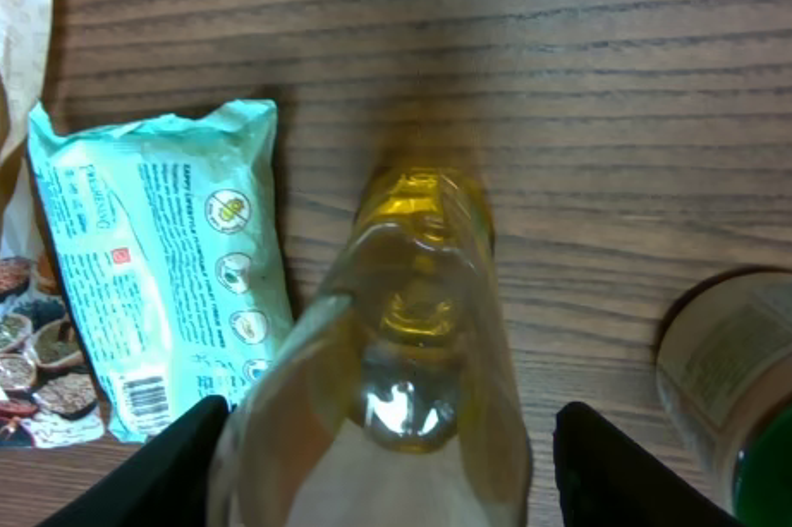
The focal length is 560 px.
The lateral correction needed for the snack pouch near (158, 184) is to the left.
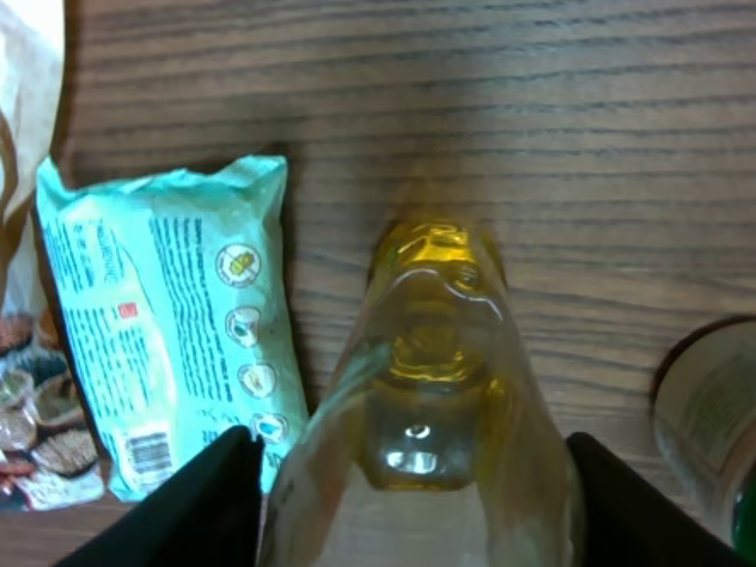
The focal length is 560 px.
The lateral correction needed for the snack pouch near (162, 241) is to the left.
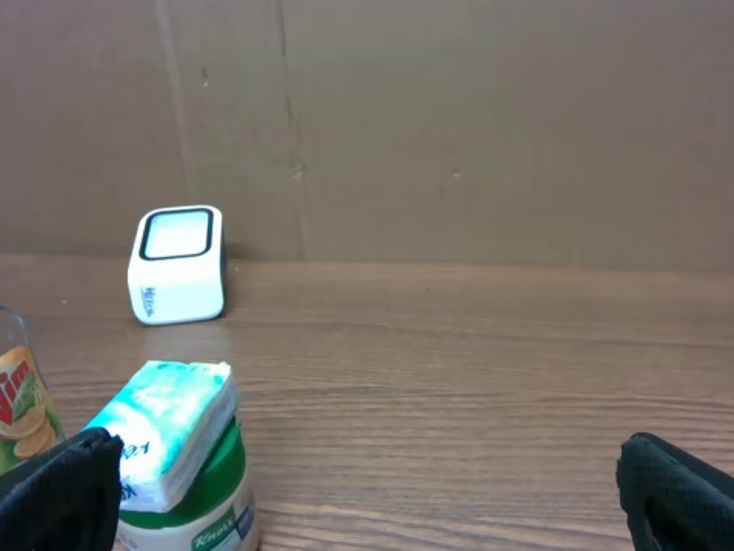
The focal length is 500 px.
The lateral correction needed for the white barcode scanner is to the left.
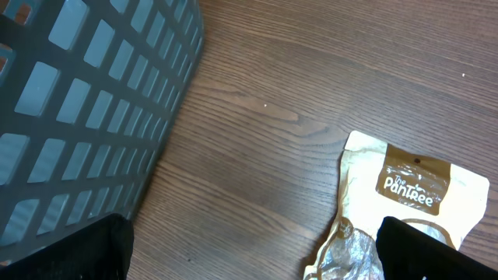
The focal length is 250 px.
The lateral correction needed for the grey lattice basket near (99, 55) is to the left.
